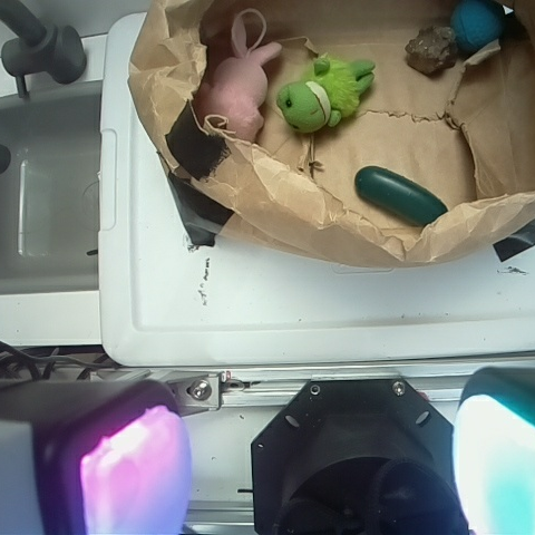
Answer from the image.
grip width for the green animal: 1.7 in
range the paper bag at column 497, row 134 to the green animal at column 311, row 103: 5.7 in
